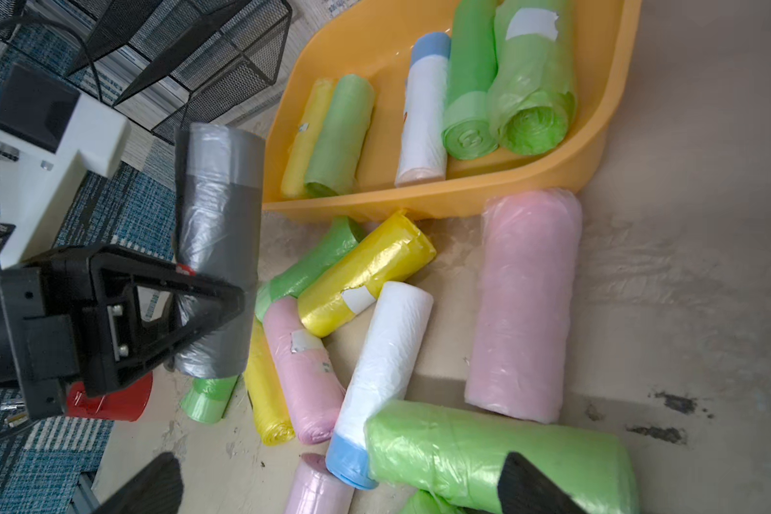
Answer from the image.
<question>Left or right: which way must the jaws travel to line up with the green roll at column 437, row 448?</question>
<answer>right</answer>
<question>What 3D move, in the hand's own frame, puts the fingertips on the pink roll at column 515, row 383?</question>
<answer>10.0 centimeters to the right, 4.2 centimeters down, 8.5 centimeters forward</answer>
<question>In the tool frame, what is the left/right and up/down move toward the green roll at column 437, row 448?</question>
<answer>5.8 centimeters to the right, 8.0 centimeters down</answer>
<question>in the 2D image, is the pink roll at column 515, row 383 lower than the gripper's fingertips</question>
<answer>no</answer>
